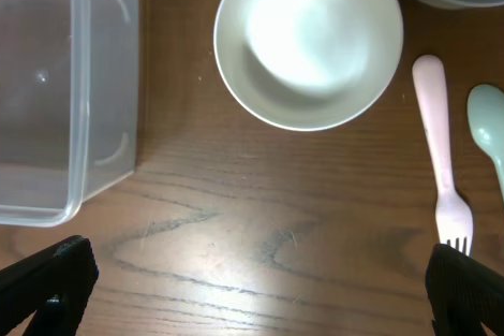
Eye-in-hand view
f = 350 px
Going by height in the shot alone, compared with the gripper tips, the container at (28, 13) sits higher.
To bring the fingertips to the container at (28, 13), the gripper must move 18.9 centimeters to the left, 4.9 centimeters up and 23.0 centimeters forward.
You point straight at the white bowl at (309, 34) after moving 3.9 centimeters to the right and 3.5 centimeters up.
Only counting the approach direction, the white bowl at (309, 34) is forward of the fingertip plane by 20.0 centimeters.
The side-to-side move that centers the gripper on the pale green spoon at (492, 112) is 16.9 centimeters to the right.
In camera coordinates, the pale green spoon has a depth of 24.7 centimeters.
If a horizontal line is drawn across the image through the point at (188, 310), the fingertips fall above it.
